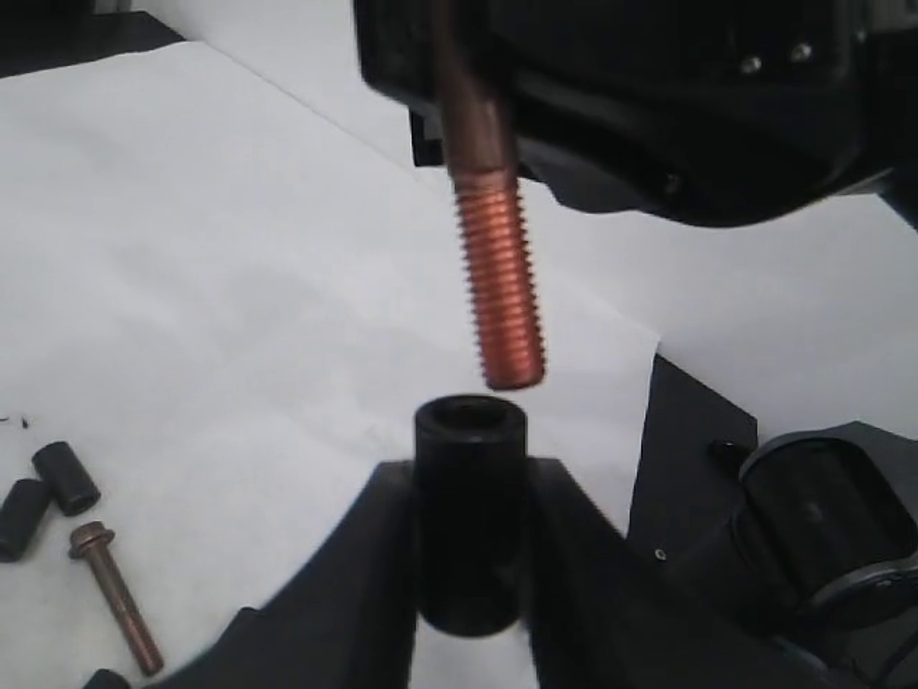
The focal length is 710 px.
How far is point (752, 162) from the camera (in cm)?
12.1
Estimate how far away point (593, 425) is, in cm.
53.4
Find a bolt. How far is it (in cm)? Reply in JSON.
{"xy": [125, 609], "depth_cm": 31.1}
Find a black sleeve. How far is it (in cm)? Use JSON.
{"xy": [472, 475], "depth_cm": 10.0}
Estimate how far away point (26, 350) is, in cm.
38.6
